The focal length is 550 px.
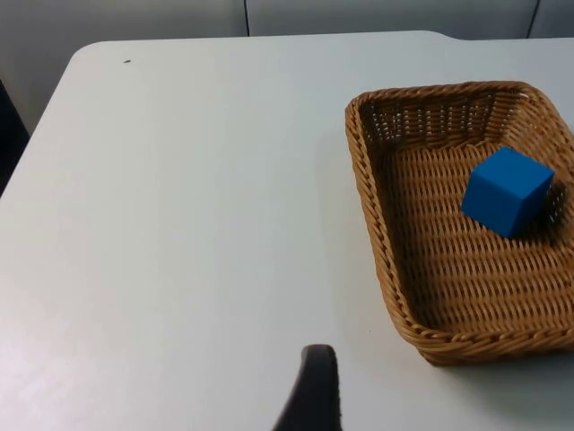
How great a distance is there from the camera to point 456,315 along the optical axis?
0.453m

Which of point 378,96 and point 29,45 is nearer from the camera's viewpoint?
point 378,96

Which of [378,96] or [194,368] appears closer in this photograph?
[194,368]

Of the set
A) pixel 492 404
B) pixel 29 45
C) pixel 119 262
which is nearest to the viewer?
pixel 492 404

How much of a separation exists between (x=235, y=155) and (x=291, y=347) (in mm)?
250

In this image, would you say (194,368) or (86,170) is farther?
(86,170)

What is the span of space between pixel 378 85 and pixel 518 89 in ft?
0.592

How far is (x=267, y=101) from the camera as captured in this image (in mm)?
680

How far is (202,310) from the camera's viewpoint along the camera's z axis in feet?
1.573

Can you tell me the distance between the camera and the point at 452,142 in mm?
594

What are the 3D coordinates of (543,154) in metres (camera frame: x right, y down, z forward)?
(0.243, -0.068, 0.535)

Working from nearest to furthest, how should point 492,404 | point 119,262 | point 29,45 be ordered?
point 492,404 → point 119,262 → point 29,45

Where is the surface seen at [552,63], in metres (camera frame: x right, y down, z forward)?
(0.330, -0.205, 0.701)

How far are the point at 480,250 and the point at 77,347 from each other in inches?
14.10

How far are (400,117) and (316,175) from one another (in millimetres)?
107

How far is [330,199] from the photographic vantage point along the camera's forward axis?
561mm

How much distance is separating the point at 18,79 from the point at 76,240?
52.9cm

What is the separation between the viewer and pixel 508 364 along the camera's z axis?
0.433m

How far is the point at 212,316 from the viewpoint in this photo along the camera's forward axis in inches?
18.69

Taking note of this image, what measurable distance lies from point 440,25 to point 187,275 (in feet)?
1.811

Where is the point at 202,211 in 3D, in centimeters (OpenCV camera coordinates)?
(-9.0, -1.4, 55.9)

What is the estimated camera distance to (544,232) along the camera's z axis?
509 mm

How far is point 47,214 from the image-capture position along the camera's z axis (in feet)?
1.864
